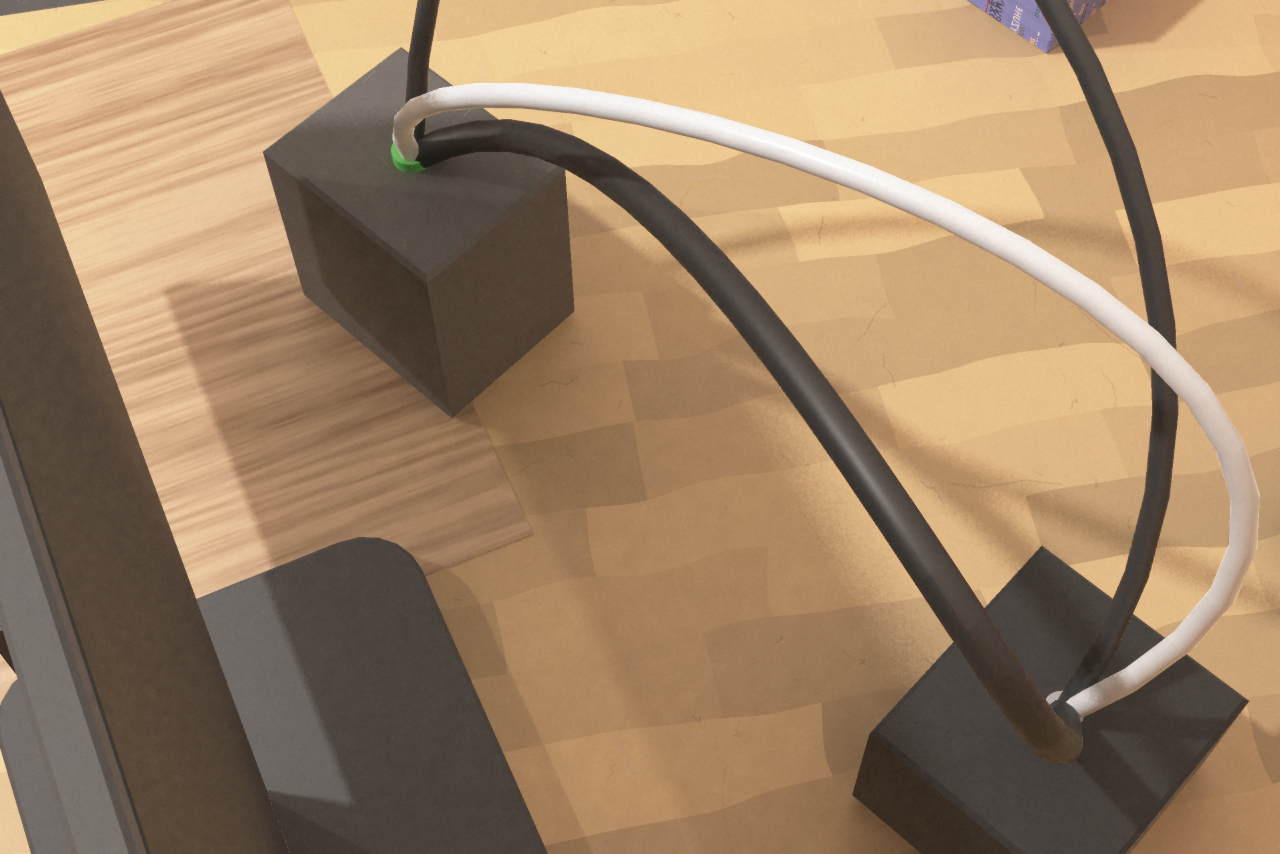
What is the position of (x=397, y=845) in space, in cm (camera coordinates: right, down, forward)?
(-8.8, 15.1, 65.6)

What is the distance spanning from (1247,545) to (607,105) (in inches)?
8.84

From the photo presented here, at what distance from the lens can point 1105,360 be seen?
0.773m

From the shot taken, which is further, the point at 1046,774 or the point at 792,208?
the point at 792,208

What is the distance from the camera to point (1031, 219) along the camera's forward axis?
81.1 centimetres

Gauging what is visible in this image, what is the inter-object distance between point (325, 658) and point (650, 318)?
206mm

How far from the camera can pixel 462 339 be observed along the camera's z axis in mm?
722

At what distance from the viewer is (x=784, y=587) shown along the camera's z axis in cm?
71.9

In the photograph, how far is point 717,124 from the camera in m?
0.516

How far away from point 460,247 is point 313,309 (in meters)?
0.132

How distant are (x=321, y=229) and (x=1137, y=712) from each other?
0.357m

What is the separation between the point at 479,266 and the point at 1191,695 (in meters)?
0.303

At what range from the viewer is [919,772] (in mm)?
612

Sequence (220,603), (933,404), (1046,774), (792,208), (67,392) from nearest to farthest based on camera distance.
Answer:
(67,392)
(1046,774)
(220,603)
(933,404)
(792,208)

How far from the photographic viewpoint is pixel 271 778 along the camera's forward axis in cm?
66.9

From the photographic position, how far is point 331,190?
27.31 inches

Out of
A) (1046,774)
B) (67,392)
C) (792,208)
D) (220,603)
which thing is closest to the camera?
(67,392)

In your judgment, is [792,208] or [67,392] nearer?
[67,392]

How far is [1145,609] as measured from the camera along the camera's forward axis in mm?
713

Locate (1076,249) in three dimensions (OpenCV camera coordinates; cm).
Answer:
(19.3, -7.8, 80.2)

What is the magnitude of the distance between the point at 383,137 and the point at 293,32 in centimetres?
19.2

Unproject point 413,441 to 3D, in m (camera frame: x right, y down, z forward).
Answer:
(-0.094, 0.006, 0.754)

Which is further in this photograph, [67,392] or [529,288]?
[529,288]
